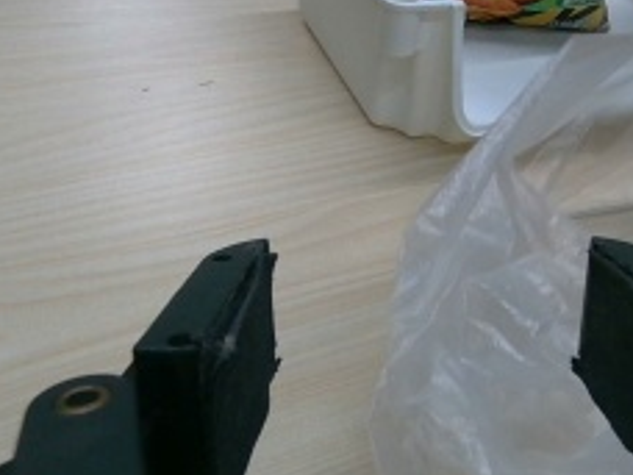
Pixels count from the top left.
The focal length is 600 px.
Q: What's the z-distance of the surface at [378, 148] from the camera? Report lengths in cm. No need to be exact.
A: 31 cm, roughly.
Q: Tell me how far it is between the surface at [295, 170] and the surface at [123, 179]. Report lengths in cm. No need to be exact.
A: Just about 8 cm.
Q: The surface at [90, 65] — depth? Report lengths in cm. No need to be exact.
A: Somewhere near 36 cm.
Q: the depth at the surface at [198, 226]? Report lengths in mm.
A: The camera is 267 mm from the surface at [198, 226].
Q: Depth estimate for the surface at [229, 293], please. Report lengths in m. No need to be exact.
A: Approximately 0.08 m.
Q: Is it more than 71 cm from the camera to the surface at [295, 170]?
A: No
